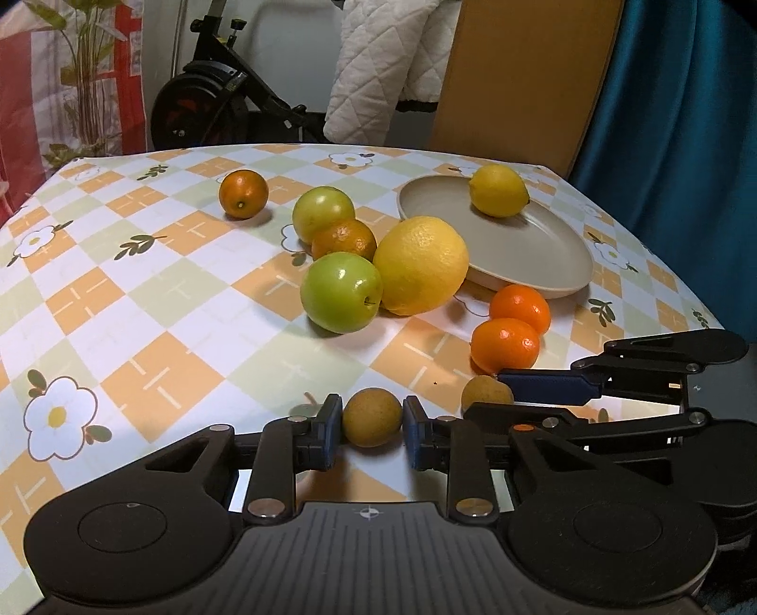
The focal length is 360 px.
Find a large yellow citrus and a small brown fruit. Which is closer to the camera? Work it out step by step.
Large yellow citrus: pixel (421, 265), depth ≈ 19.8 cm
Small brown fruit: pixel (373, 424), depth ≈ 14.3 cm
Comparison: 14.3 < 19.8
Answer: small brown fruit
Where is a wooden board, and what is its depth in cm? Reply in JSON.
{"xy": [525, 81], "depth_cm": 52.5}
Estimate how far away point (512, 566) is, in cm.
4.3
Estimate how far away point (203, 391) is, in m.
0.167
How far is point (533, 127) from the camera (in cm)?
58.6
